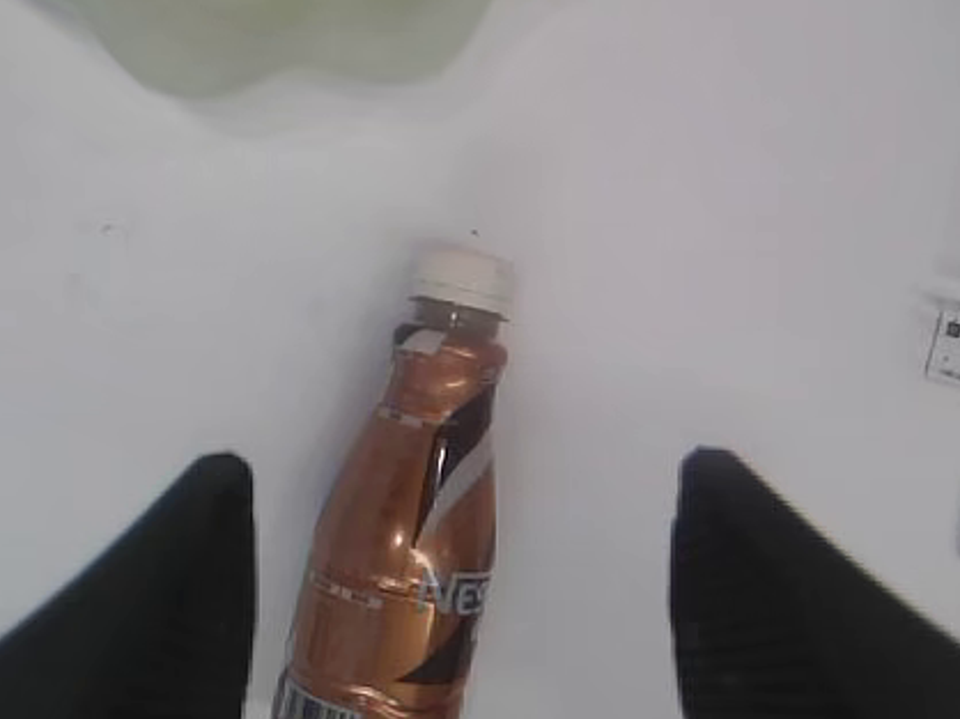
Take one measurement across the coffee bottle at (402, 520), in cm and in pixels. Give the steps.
Physical span ≈ 5.4 cm
Edges: (326, 501), (495, 543)
Apparent span = √((495 − 326)² + (543 − 501)²) = 174 px
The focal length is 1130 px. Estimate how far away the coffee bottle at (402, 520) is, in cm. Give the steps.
Depth = focal length × physical span ÷ apparent span = 1130 × 5.4 ÷ 174 = 35.1 cm
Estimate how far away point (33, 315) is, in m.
0.381
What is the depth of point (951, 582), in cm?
40.7
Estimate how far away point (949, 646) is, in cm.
8.3
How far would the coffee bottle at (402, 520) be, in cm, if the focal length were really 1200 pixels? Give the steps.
Depth = focal length × physical span ÷ apparent span = 1200 × 5.4 ÷ 174 = 37.2 cm
